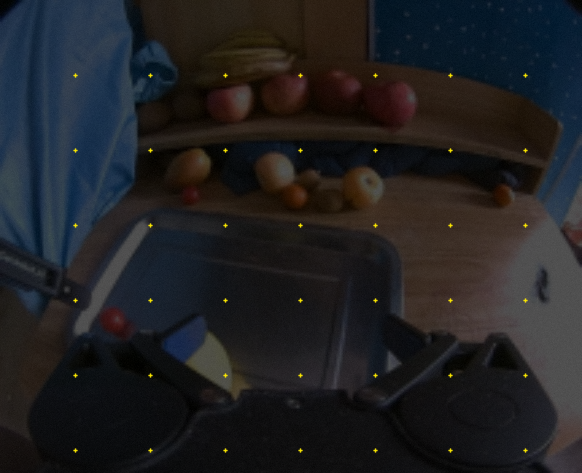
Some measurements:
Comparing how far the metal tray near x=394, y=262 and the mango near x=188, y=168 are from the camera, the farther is the mango.
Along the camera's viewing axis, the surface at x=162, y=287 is 0.248 meters out.
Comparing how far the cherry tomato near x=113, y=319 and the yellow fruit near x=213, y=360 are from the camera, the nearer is the yellow fruit.
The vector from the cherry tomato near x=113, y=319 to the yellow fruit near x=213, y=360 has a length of 0.126 meters.
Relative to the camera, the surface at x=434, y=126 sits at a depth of 0.311 meters.
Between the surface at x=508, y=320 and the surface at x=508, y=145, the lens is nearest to the surface at x=508, y=320.
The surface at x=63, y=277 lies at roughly 0.151 meters from the camera.
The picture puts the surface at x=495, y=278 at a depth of 0.226 meters.
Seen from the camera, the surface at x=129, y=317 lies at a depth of 0.226 meters.
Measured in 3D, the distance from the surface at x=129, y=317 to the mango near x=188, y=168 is 0.199 meters.
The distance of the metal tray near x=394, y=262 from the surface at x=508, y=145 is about 0.285 meters.
